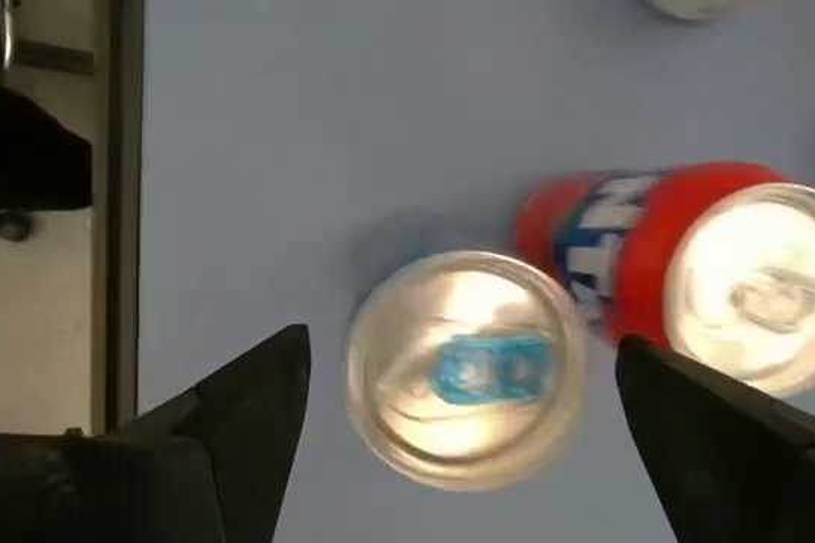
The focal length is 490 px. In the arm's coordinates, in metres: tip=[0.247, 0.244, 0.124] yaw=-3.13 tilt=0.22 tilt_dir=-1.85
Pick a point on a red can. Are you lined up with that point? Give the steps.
Red can: at (710, 258)
Spot straight below the gripper: (434, 278)
Gap right in the picture ≈ 0.056 m
Gap up in the picture ≈ 0.021 m
Picture right, in the arm's axes = (cos(yaw), sin(yaw)) = (cos(-3.13), sin(-3.13)) = (-1.000, -0.012)
Picture up, in the arm's axes = (-sin(yaw), cos(yaw)) = (0.012, -1.000)
Move = gap right × picture right + gap up × picture up = 0.056 × (-1.000, -0.012) + 0.021 × (0.012, -1.000) = (-0.056, -0.022) m
New position = tip + move = (0.247, 0.244) + (-0.056, -0.022) = (0.191, 0.222) m
Distance to move = √((-0.056)² + (-0.022)²) = 0.060 m
Lined up (within 0.02 m)? 0.060 ≥ 0.02, so no
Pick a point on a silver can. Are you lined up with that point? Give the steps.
Silver can: at (770, 279)
Spot straight below the gripper: (434, 278)
Gap right in the picture ≈ 0.072 m
Gap up in the picture ≈ 0.016 m
Picture right, in the arm's axes = (cos(yaw), sin(yaw)) = (cos(-3.13), sin(-3.13)) = (-1.000, -0.012)
Picture up, in the arm's axes = (-sin(yaw), cos(yaw)) = (0.012, -1.000)
Move = gap right × picture right + gap up × picture up = 0.072 × (-1.000, -0.012) + 0.016 × (0.012, -1.000) = (-0.072, -0.017) m
New position = tip + move = (0.247, 0.244) + (-0.072, -0.017) = (0.175, 0.227) m
Distance to move = √((-0.072)² + (-0.017)²) = 0.074 m
Lined up (within 0.02 m)? 0.074 ≥ 0.02, so no
